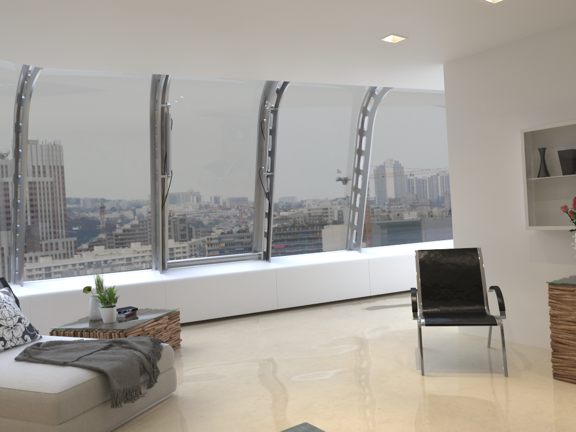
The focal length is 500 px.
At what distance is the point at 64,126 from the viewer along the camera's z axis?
5.91 meters

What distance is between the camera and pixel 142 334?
189 inches

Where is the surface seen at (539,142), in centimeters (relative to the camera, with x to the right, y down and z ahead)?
(223, -65, 443)

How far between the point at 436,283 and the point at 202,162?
3502 millimetres

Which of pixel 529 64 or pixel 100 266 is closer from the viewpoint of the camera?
pixel 529 64

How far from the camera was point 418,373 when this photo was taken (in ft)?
13.7

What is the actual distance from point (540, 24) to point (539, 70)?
0.42 metres

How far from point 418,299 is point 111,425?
2.87m

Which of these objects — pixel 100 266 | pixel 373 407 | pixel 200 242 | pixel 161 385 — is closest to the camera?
pixel 373 407

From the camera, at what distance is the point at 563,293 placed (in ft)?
12.3

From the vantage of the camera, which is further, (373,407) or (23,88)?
(23,88)

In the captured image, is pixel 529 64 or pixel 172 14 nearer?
pixel 172 14

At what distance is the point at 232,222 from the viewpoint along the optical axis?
281 inches

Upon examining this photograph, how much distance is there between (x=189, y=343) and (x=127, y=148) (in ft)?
8.33

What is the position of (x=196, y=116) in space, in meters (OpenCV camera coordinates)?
(-1.19, -1.30, 6.51)

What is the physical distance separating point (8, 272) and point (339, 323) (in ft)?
13.4

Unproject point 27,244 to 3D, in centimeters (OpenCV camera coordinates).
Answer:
(-318, 35, 610)

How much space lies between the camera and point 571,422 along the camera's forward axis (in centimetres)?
310

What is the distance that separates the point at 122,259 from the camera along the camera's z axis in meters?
6.62

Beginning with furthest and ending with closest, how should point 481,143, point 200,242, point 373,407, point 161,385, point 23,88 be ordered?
point 200,242
point 23,88
point 481,143
point 161,385
point 373,407

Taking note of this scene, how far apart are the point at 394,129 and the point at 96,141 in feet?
14.4

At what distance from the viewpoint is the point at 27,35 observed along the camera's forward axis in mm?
3873

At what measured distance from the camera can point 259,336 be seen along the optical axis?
5728mm
